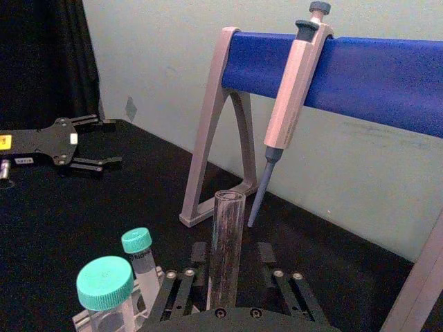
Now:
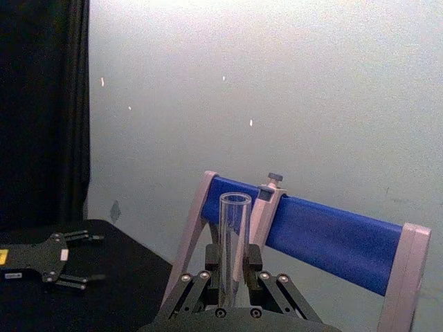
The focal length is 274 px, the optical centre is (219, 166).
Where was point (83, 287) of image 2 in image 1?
[99, 169]
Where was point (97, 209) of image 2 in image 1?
[113, 109]
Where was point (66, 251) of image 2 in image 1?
[75, 135]
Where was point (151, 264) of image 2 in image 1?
[173, 155]
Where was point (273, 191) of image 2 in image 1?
[317, 27]
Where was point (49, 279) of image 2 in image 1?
[61, 162]
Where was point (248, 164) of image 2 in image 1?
[275, 23]
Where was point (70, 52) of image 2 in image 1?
out of view
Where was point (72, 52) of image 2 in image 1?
out of view
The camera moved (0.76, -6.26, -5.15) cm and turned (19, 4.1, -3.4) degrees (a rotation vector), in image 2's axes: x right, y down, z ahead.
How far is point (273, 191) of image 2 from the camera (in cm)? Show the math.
Same point in image 1: (317, 27)
Lens distortion: small
With the camera's turn undone = (317, 27) rotated by (-19, -4.1, 3.4) degrees = (292, 134)
Shift in y = 134 - 191 = -57 px
Pixels from centre = 134 - 166 = -32 px
Depth = (focal length × move down - pixels from centre × move ahead) / shift = (274 × (-6.26) - (-32) × (-5.15)) / (-57) = (-1715.24 - 164.8) / (-57) = -1880.04 / (-57) = 33.0 cm
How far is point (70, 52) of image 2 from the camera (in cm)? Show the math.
Same point in image 1: out of view, so can't triangulate
Depth ≈ 90.3 cm
